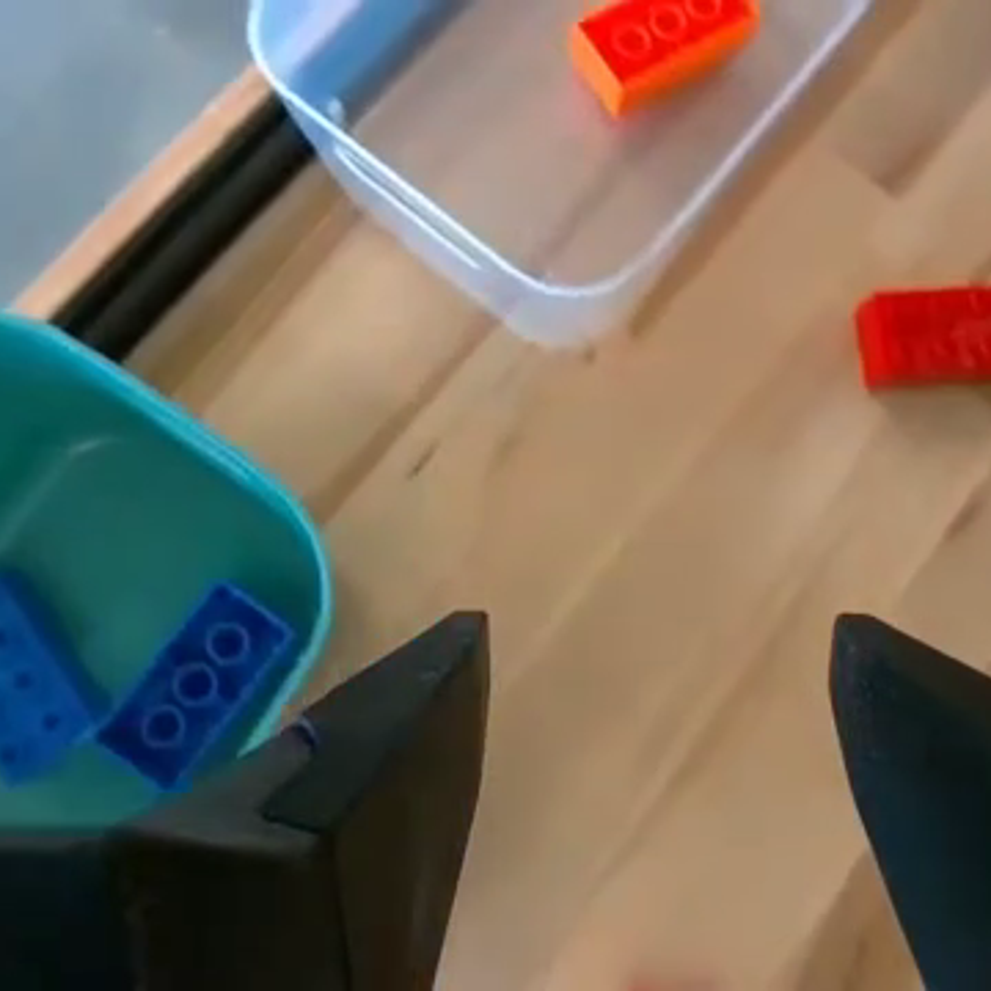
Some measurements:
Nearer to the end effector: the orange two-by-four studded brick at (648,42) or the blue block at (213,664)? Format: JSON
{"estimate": "blue block"}
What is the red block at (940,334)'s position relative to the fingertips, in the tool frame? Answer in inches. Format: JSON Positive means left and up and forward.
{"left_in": -4.6, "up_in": 0.1, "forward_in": 9.2}
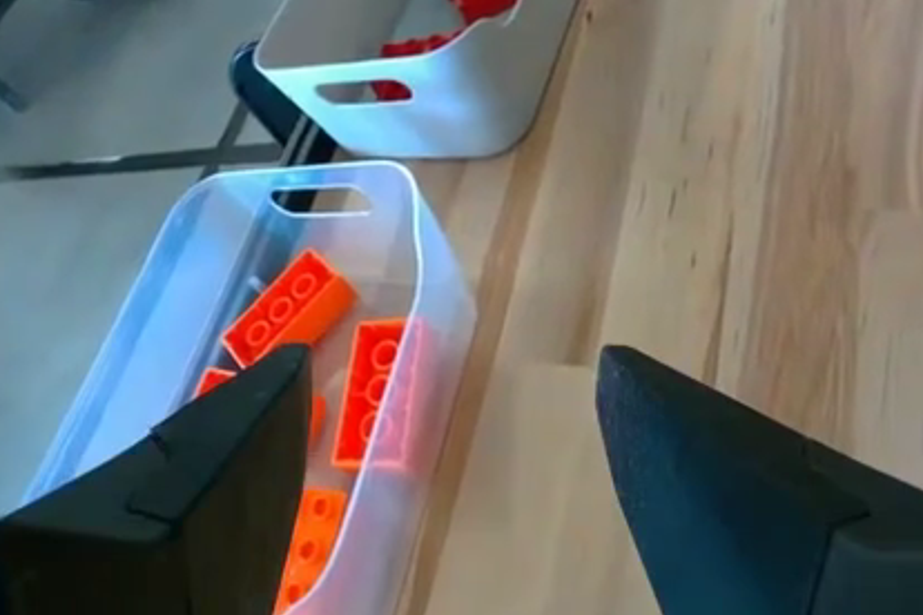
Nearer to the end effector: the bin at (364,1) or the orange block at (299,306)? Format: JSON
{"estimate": "orange block"}
